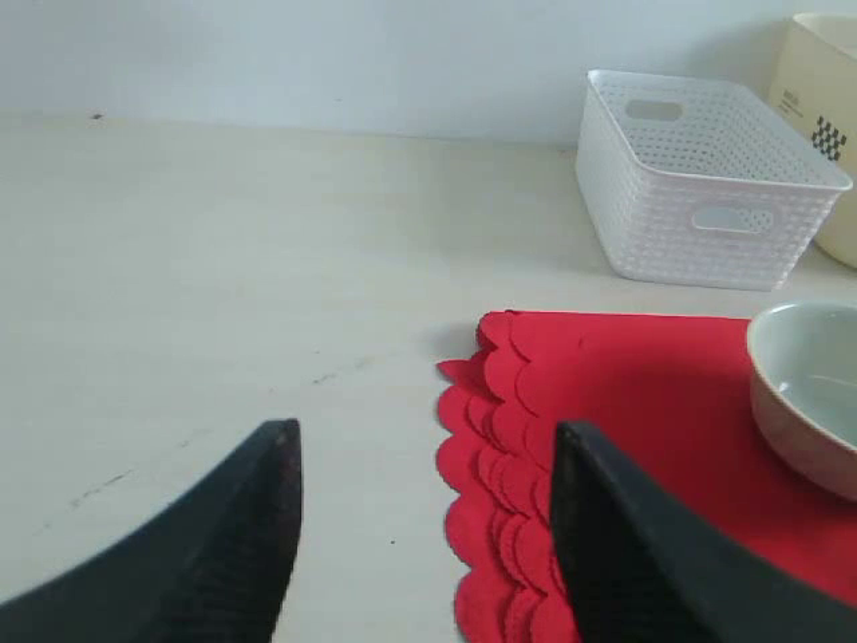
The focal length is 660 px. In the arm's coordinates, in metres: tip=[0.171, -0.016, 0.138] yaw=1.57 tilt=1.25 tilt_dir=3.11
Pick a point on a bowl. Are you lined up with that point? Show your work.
Bowl: at (801, 344)
Where the gripper would land if lowered vertically: below the picture
Offset right in the picture ≈ 0.227 m
Offset up in the picture ≈ 0.205 m
Picture right, in the arm's axes = (cos(yaw), sin(yaw)) = (cos(1.57), sin(1.57)) = (0.001, 1.000)
Picture up, in the arm's axes = (-sin(yaw), cos(yaw)) = (-1.000, 0.001)
Move = offset right × picture right + offset up × picture up = 0.227 × (0.001, 1.000) + 0.205 × (-1.000, 0.001) = (-0.205, 0.227) m
New position = tip + move = (0.171, -0.016) + (-0.205, 0.227) = (-0.034, 0.211) m
Length of the move = √((-0.205)² + 0.227²) = 0.306 m
Lined up (within 0.02 m)? 0.306 ≥ 0.02, so no
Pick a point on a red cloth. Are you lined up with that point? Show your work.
Red cloth: at (662, 382)
Where the gripper would land if lowered vertically: below the picture
Offset right in the picture ≈ 0.152 m
Offset up in the picture ≈ 0.196 m
Picture right, in the arm's axes = (cos(yaw), sin(yaw)) = (cos(1.57), sin(1.57)) = (0.001, 1.000)
Picture up, in the arm's axes = (-sin(yaw), cos(yaw)) = (-1.000, 0.001)
Move = offset right × picture right + offset up × picture up = 0.152 × (0.001, 1.000) + 0.196 × (-1.000, 0.001) = (-0.196, 0.152) m
New position = tip + move = (0.171, -0.016) + (-0.196, 0.152) = (-0.025, 0.136) m
Length of the move = √((-0.196)² + 0.152²) = 0.248 m
Lined up (within 0.02 m)? 0.248 ≥ 0.02, so no
